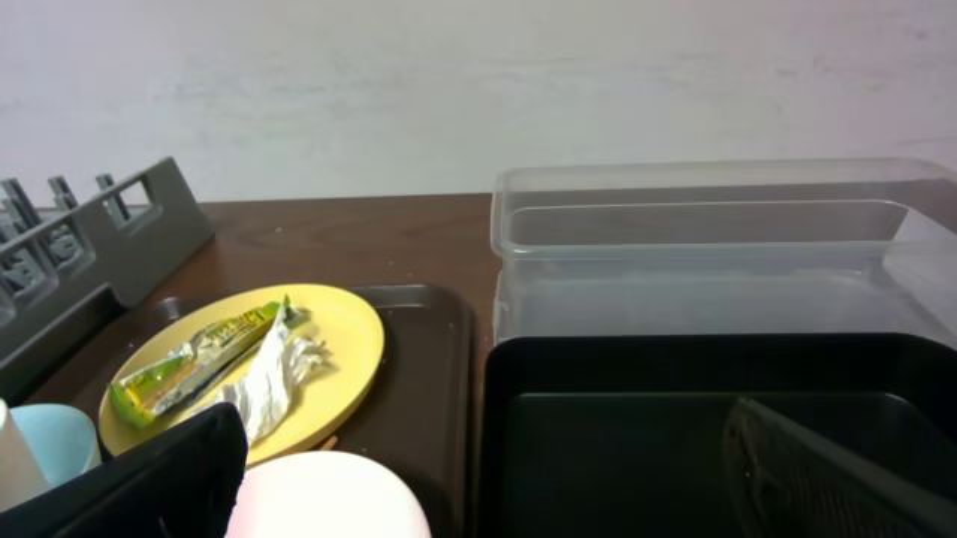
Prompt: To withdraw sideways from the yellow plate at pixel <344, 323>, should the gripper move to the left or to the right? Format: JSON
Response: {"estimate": "right"}

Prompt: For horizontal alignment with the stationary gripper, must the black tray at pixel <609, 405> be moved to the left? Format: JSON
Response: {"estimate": true}

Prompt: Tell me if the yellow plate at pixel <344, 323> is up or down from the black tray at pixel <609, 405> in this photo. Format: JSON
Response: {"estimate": "up"}

